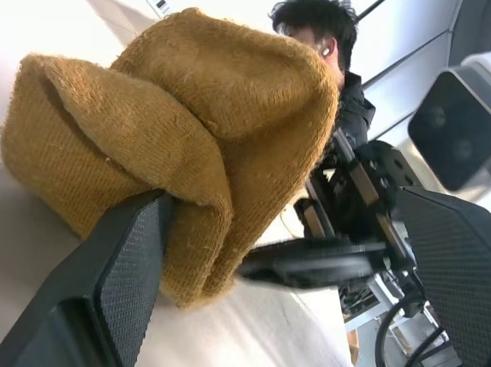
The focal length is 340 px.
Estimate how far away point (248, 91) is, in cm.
9.1
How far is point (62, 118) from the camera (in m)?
0.086
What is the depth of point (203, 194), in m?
0.091
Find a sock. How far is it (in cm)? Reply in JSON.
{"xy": [195, 111], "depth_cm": 9.7}
